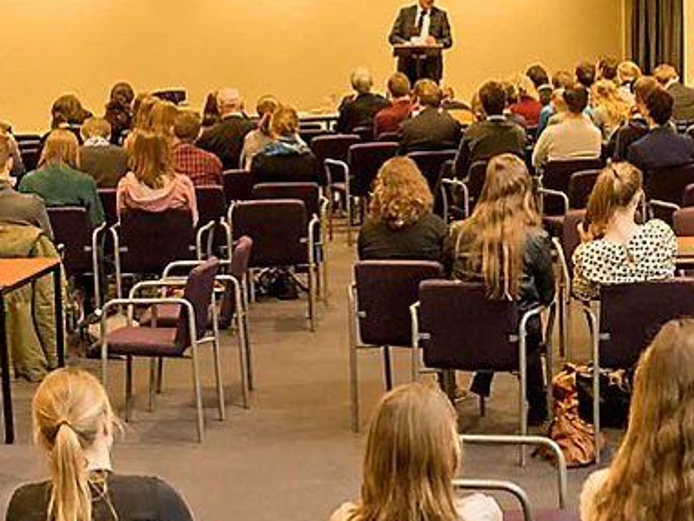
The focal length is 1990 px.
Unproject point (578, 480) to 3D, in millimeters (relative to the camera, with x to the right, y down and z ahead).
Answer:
(934, 889, 8011)

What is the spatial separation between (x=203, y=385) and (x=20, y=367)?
3.16 ft

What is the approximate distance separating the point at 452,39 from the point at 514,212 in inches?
551

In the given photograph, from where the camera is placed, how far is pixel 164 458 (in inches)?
344

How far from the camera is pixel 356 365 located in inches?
374

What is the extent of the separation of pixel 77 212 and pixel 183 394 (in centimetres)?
157

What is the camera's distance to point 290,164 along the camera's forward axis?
42.4ft

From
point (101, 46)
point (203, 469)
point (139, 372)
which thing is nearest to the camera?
point (203, 469)

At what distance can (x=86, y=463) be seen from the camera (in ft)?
15.1

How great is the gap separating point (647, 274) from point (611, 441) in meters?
0.88

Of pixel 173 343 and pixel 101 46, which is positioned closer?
pixel 173 343

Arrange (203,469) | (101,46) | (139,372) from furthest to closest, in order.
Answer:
(101,46) → (139,372) → (203,469)

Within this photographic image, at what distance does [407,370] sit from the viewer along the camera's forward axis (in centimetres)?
1027

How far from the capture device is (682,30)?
21.3m

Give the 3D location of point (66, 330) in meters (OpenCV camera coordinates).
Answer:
(-1.54, 0.39, 11.28)

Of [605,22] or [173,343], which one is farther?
[605,22]

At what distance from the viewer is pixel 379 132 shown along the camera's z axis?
15.7 metres

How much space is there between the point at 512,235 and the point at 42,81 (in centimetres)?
1460

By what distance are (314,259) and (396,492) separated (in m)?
7.56

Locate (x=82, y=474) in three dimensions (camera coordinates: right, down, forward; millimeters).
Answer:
(-586, 478, 4525)

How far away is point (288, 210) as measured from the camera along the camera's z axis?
11.3 m

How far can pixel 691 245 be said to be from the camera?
9.38 meters
